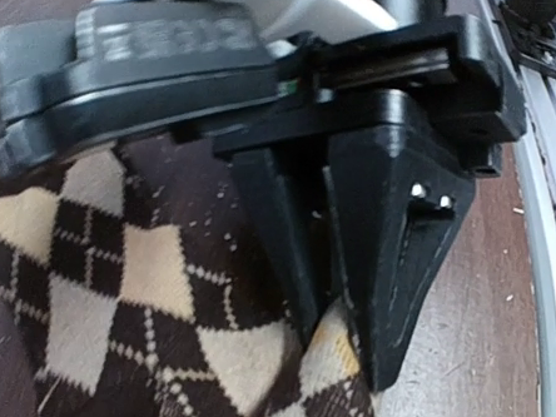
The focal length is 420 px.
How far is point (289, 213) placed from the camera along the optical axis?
0.414 ft

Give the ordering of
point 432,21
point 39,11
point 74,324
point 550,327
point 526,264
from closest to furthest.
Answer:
point 432,21
point 74,324
point 550,327
point 526,264
point 39,11

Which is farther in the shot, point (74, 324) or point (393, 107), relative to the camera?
point (74, 324)

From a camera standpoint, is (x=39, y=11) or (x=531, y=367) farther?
(x=39, y=11)

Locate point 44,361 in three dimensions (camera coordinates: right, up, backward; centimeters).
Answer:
(-8.6, -5.2, -13.1)

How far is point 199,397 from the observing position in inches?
4.77

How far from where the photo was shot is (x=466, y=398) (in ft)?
0.45

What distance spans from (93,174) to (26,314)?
6.9 centimetres

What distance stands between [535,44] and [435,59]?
321 millimetres

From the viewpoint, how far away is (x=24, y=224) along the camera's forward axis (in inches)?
6.30

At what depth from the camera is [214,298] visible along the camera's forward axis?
0.15m

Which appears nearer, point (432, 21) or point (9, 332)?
point (432, 21)

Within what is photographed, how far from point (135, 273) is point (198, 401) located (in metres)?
0.06

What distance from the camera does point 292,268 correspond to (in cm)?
12.8

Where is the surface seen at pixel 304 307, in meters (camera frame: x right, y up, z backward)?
(0.008, -0.031, -0.129)

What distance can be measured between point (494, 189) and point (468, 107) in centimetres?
13.1

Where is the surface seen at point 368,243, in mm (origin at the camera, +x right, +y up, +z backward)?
(23, -9, -105)

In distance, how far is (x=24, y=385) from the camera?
12.9cm

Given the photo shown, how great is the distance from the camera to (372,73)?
0.11 metres

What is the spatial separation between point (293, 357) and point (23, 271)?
113 mm

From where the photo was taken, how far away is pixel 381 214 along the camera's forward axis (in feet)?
0.33

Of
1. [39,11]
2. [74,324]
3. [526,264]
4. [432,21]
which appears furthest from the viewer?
[39,11]

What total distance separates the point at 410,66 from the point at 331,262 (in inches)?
2.71
